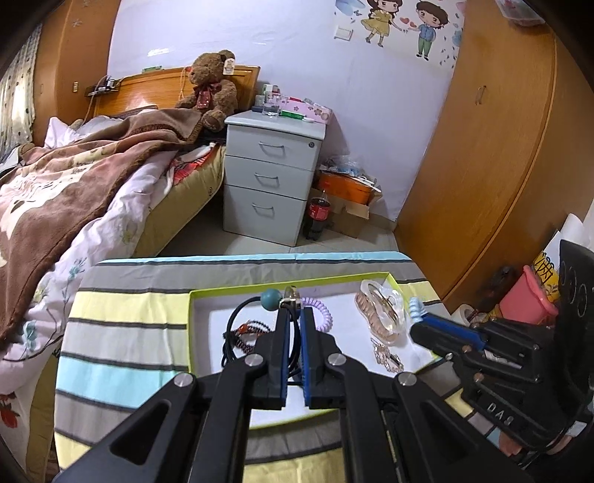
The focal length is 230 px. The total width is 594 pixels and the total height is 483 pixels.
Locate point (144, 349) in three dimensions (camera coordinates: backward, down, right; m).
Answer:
(-0.199, 0.105, -0.166)

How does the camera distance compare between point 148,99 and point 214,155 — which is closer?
point 214,155

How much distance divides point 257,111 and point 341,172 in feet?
1.84

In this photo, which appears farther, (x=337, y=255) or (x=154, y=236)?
(x=154, y=236)

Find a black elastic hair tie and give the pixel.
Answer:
(228, 330)

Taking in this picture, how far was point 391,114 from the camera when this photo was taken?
1038mm

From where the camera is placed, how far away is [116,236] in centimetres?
40.5

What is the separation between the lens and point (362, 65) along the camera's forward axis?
0.88 metres

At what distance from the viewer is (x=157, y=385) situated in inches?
6.90

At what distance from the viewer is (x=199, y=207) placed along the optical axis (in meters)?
0.85

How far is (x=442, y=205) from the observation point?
869 mm

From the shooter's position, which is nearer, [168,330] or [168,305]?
[168,330]

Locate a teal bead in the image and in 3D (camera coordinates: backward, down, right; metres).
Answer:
[270,299], at (-0.133, 0.026, -0.014)

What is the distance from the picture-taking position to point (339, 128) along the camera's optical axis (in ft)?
3.78

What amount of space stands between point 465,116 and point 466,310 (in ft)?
2.83

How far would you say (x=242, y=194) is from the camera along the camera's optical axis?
998 millimetres

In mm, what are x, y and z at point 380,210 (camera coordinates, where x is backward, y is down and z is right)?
(-1443, -304, 583)

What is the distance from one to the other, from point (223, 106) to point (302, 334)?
1.08 m

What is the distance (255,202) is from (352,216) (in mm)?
549
